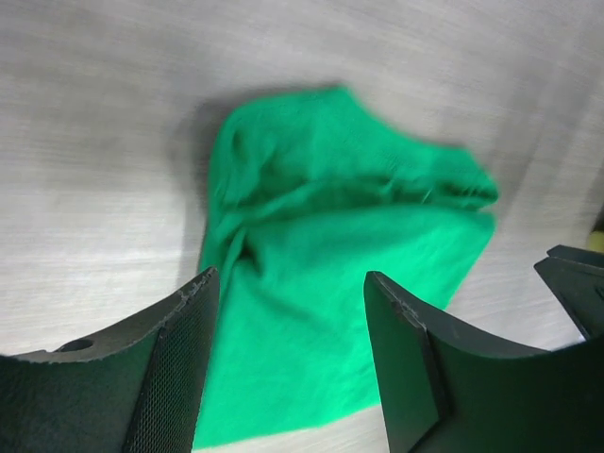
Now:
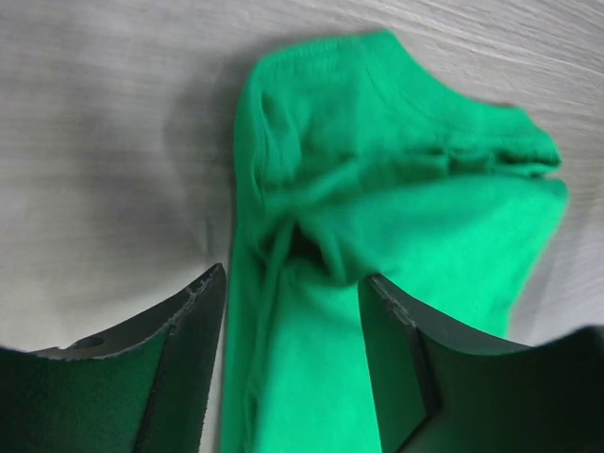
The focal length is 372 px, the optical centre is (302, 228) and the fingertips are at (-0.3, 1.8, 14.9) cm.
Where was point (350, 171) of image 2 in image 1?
[300, 193]
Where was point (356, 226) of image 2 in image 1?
[299, 239]
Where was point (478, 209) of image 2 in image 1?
[405, 234]
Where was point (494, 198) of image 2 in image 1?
[422, 226]
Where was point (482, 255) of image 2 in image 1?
[410, 269]
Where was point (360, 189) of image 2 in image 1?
[310, 207]
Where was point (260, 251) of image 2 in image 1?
[219, 250]
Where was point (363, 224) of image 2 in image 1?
[307, 237]
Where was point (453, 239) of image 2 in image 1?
[380, 256]
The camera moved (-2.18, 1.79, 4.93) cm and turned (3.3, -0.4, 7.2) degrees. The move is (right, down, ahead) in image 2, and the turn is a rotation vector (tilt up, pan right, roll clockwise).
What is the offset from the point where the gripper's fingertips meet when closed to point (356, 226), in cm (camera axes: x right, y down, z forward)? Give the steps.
In image 1: (299, 239)
Lens distortion: small
With the camera's turn undone = (299, 239) rotated by (-3.3, 0.4, -7.2) degrees = (304, 261)
Parallax in x = 304 − 356 = -52 px
Pixels from centre = 304 − 302 = 2 px
Depth = (focal length × move right − pixels from centre × move ahead) / parallax = (372 × (-2.18) − 2 × 4.93) / (-52) = (-810.96 − 9.86) / (-52) = -820.82 / (-52) = 15.8 cm
Right of the camera = (x − centre x) × depth / focal length = (356 − 302) × 15.8 / 372 = 2.3 cm
Down from the camera = (y − centre y) × depth / focal length = (226 − 228) × 15.8 / 372 = -0.1 cm
Offset = (right, down, depth) − fingertips = (2.3, -0.1, 15.8) − (-0.3, 1.8, 14.9) = (2.6, -1.9, 0.9) cm
Between the fingers? no
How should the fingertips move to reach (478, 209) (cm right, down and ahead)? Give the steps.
In image 1: (405, 234)
Lens distortion: small
With the camera's turn undone = (405, 234) rotated by (-3.3, 0.4, -7.2) degrees = (409, 242)
Parallax in x = 409 − 478 = -69 px
Pixels from centre = 409 − 302 = 107 px
Depth = (focal length × move right − pixels from centre × move ahead) / parallax = (372 × (-2.18) − 107 × 4.93) / (-69) = (-810.96 − 527.51) / (-69) = -1338.47 / (-69) = 19.4 cm
Right of the camera = (x − centre x) × depth / focal length = (478 − 302) × 19.4 / 372 = 9.2 cm
Down from the camera = (y − centre y) × depth / focal length = (209 − 228) × 19.4 / 372 = -1.0 cm
Offset = (right, down, depth) − fingertips = (9.2, -1.0, 19.4) − (-0.3, 1.8, 14.9) = (9.5, -2.8, 4.5) cm
Between the fingers? no
